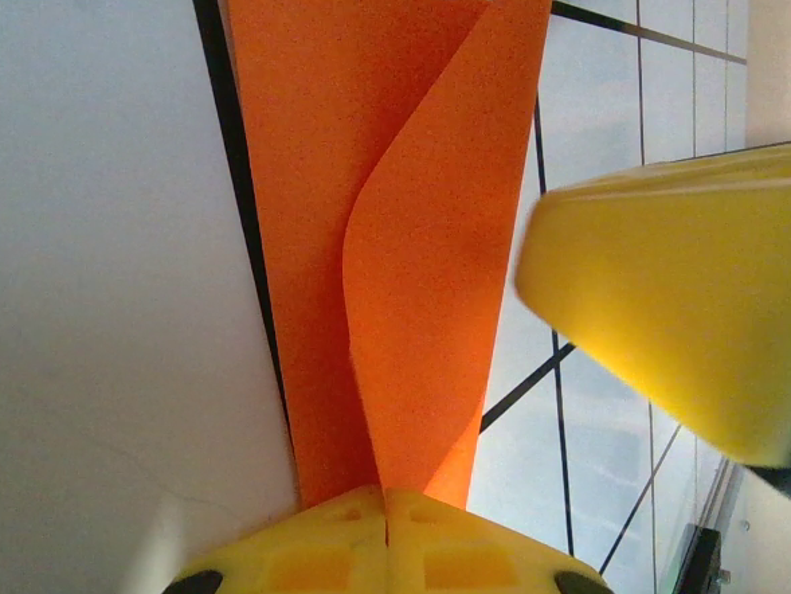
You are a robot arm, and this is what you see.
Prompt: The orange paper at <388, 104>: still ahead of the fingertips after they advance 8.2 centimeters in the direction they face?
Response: Nope.

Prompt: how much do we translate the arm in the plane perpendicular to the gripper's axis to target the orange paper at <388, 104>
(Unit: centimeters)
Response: Right by 0 centimeters / up by 7 centimeters.

